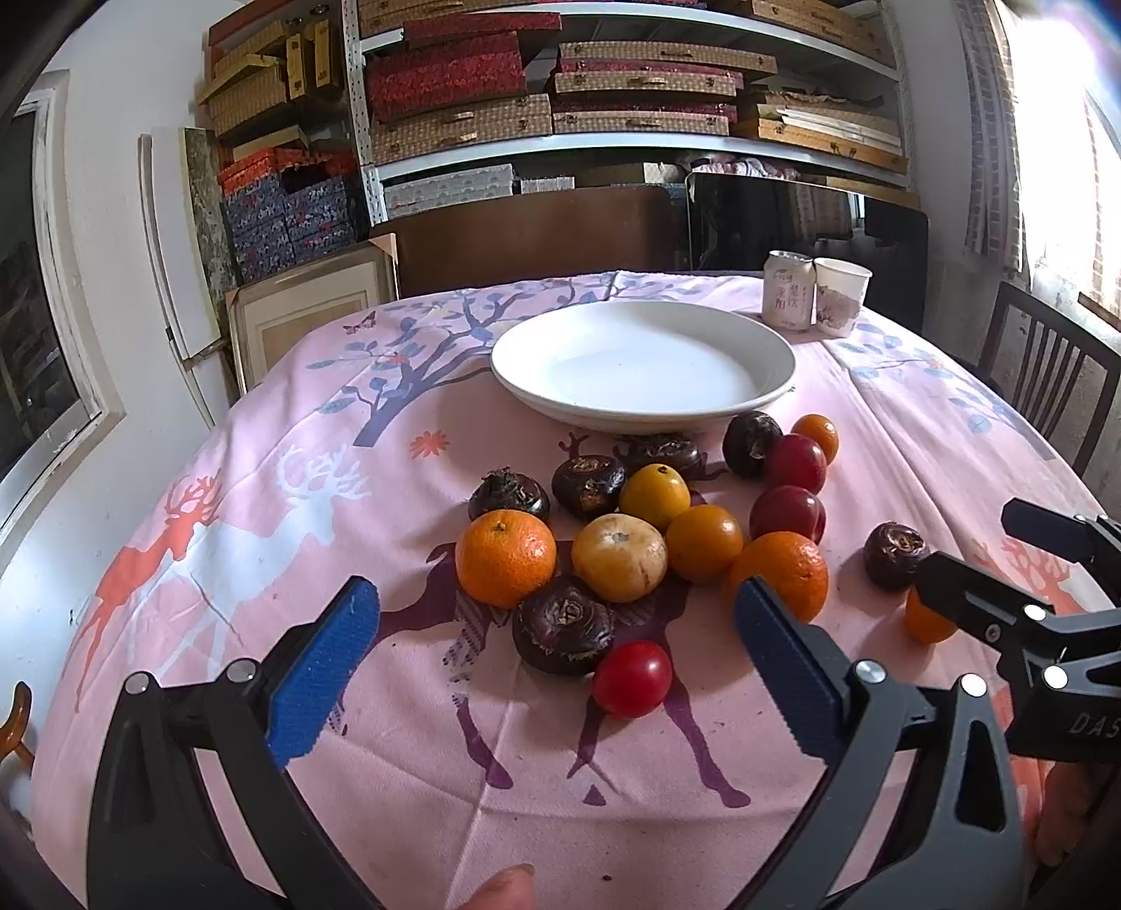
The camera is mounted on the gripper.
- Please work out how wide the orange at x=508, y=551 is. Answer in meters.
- 0.047 meters
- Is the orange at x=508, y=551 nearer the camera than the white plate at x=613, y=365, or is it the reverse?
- the orange
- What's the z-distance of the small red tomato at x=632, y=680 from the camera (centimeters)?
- 13.6 centimeters
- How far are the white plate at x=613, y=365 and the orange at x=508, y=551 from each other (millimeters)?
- 245 millimeters
